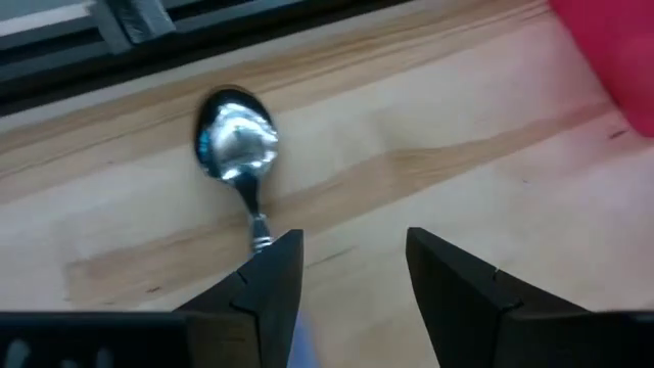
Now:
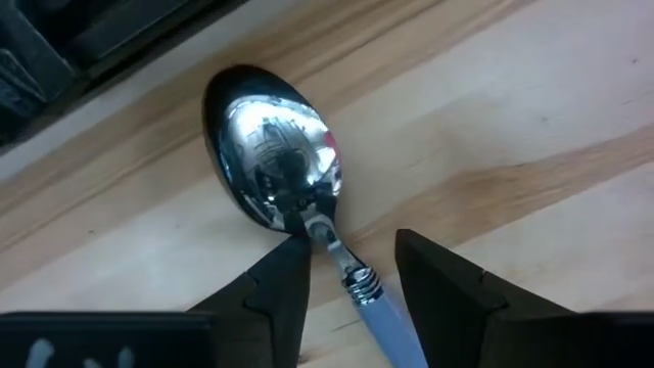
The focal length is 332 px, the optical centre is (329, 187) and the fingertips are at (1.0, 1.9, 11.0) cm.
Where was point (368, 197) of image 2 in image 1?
[312, 162]
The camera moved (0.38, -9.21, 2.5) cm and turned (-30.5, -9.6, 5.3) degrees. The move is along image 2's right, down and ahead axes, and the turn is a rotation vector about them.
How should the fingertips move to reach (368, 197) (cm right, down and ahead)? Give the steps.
Match in image 1: (312, 162)
Lens distortion: small
Corrected for the turn = (312, 162) rotated by (30.5, 9.6, -5.3) degrees = (359, -45)
Shift in y = -45 - 197 = -242 px
Pixels from centre = -45 - 187 = -232 px
Depth = (focal length × move down - pixels from centre × move ahead) / shift = (332 × (-9.21) - (-232) × 2.5) / (-242) = (-3057.72 - (-580)) / (-242) = -2477.72 / (-242) = 10.2 cm
Right of the camera = (x - centre x) × depth / focal length = (368 - 329) × 10.2 / 332 = 1.2 cm
Down from the camera = (y - centre y) × depth / focal length = (197 - 187) × 10.2 / 332 = 0.3 cm
From the fingertips = (right, down, depth) - fingertips = (1.2, 0.3, 10.2) - (1.0, 1.9, 11.0) = (0.2, -1.6, -0.8) cm
If I closed now, would that point be between the fingertips? maybe
